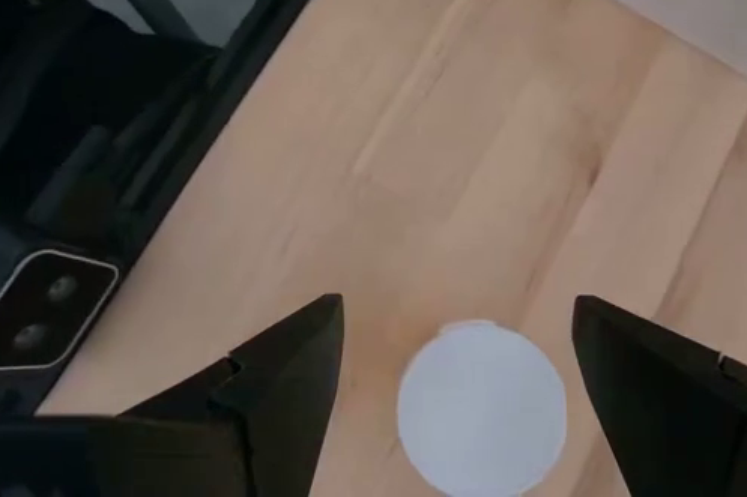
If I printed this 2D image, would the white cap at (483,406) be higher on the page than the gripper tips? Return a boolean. false
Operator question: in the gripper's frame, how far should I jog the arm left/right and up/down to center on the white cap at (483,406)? right: 0.6 cm, down: 3.1 cm
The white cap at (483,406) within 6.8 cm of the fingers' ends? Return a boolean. true
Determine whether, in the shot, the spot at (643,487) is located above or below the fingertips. below
